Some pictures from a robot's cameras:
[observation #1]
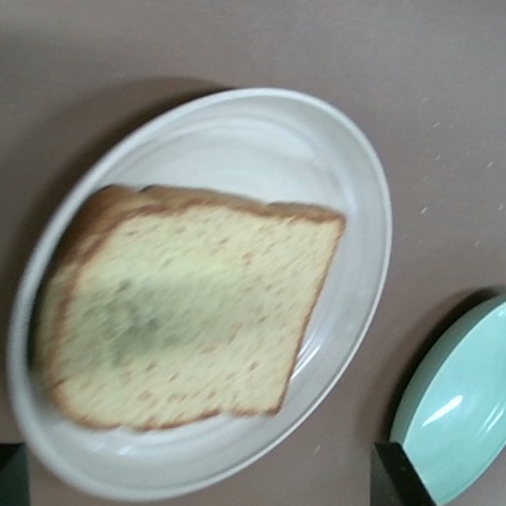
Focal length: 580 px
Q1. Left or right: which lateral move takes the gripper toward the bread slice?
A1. Left.

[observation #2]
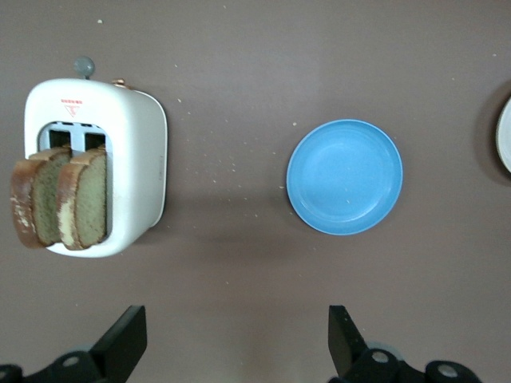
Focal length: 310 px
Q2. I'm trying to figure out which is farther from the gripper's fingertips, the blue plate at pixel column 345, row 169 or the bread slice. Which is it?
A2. The blue plate.

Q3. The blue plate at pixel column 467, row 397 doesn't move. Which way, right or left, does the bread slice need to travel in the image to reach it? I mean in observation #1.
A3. Right.

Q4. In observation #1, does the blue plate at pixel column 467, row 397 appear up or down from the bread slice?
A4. Down.

